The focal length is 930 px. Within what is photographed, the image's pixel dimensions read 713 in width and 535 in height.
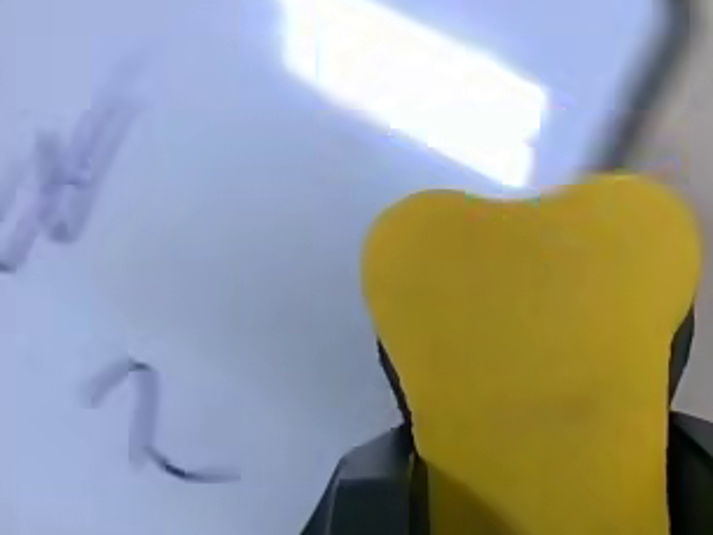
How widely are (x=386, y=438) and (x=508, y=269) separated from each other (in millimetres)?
21

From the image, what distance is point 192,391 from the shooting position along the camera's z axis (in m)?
0.21

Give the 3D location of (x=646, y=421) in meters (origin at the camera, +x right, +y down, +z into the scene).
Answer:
(0.027, 0.014, 0.083)

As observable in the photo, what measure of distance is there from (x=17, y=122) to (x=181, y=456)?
8.7cm

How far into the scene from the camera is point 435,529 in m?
0.08

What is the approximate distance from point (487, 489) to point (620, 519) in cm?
1.3

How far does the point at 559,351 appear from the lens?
85 mm

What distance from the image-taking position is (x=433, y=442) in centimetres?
8.4

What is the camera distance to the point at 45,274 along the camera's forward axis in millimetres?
224

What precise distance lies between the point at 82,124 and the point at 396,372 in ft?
0.51

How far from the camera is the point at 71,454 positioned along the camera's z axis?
21.9 centimetres

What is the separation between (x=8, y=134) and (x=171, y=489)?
3.61 inches

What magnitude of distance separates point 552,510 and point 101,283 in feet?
0.52

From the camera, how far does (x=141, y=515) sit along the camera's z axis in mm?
212

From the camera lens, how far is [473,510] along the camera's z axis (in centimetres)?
8.2

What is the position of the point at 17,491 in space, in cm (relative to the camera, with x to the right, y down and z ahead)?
(-8.0, 5.4, 22.3)

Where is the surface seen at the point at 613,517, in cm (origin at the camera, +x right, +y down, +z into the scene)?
(2.3, 2.3, 8.0)

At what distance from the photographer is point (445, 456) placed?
0.08 m
